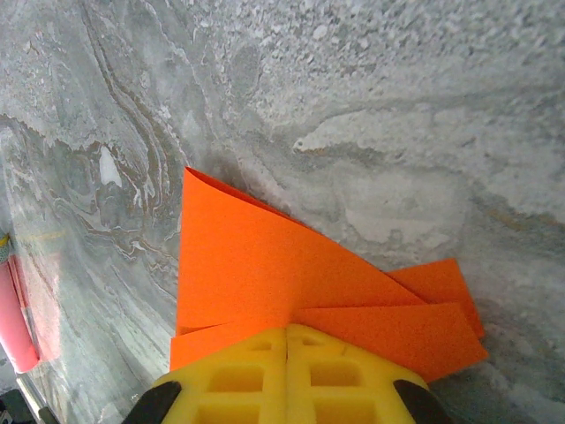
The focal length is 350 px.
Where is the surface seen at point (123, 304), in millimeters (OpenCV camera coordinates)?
(-83, 47, 177)

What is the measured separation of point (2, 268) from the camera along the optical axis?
359 millimetres

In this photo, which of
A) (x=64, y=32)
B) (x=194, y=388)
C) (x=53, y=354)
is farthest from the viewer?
(x=53, y=354)

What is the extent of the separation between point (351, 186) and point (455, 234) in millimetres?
22

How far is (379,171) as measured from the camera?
68mm

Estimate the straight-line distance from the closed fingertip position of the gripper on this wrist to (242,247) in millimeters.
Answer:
29

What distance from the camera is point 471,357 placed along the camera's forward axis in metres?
0.061

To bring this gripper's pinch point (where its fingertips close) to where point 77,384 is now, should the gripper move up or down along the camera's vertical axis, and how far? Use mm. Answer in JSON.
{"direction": "down", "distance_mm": 113}

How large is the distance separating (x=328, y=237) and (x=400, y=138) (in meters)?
0.028

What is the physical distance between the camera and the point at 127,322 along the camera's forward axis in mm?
178

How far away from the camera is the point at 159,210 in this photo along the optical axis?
13.0cm

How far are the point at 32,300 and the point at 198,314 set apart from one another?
0.327 m

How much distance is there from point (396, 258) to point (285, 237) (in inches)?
1.11

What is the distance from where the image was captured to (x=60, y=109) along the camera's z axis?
17.8cm

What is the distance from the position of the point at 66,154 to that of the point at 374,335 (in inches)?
7.38

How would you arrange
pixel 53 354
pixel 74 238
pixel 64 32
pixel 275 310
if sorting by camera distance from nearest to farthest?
pixel 275 310 → pixel 64 32 → pixel 74 238 → pixel 53 354

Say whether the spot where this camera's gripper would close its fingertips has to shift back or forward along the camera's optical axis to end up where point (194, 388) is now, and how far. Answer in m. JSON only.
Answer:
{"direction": "back", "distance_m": 0.031}

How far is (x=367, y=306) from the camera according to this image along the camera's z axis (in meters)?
0.075

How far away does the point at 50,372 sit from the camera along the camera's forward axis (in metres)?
0.367

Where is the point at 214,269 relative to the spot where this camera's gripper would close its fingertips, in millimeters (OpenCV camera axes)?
(-23, -17, 14)

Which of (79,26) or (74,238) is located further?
(74,238)

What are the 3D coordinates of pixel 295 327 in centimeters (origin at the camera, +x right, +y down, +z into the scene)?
(0.3, 2.9, 8.8)

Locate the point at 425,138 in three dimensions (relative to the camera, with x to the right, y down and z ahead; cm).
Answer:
(2.5, -1.3, 6.1)

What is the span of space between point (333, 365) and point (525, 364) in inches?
1.34

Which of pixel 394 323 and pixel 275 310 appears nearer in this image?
pixel 394 323

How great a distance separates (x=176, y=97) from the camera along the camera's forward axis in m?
0.108

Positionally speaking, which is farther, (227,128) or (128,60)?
(128,60)
